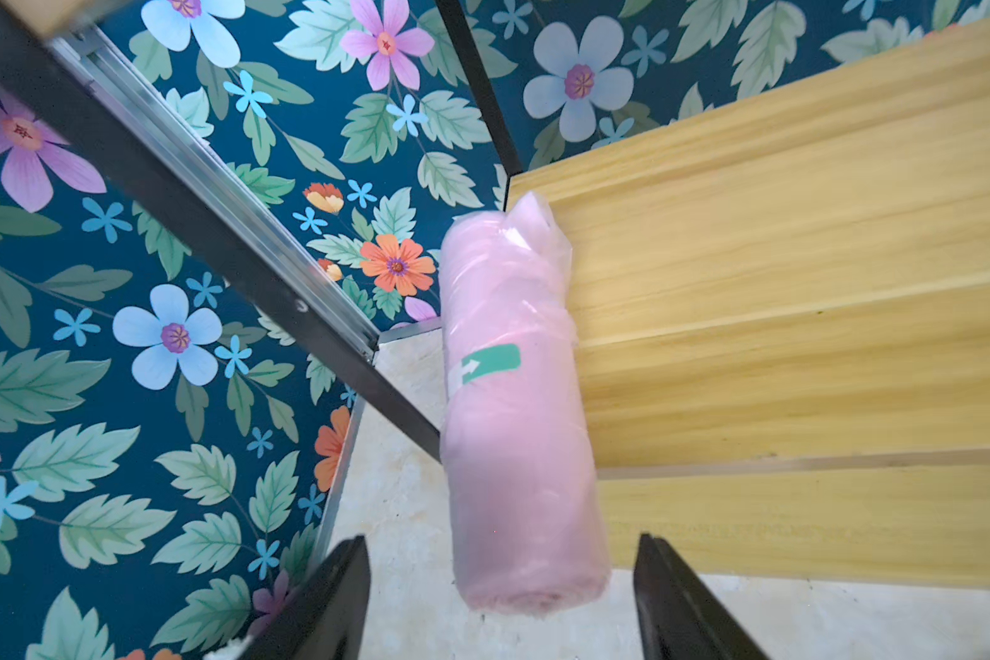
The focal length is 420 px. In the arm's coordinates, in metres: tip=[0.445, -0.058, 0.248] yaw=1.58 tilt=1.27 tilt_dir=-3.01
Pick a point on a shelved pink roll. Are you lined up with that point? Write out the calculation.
Shelved pink roll: at (530, 544)
Where the gripper would land if it went straight down: (526, 574)
Offset right in the image ≈ 0.002 m
Offset up in the image ≈ 0.007 m
Image right, in the arm's axes = (cos(yaw), sin(yaw)) = (cos(1.58), sin(1.58)) = (-0.009, 1.000)
Image up, in the arm's axes = (-sin(yaw), cos(yaw)) = (-1.000, -0.009)
Move = offset right × image right + offset up × image up = 0.002 × (-0.009, 1.000) + 0.007 × (-1.000, -0.009) = (-0.007, 0.002) m
New position = tip + move = (0.445, -0.058) + (-0.007, 0.002) = (0.438, -0.056) m
Length of the move = √((-0.007)² + 0.002²) = 0.007 m
Lined up (within 0.02 m)? 0.007 < 0.02, so yes
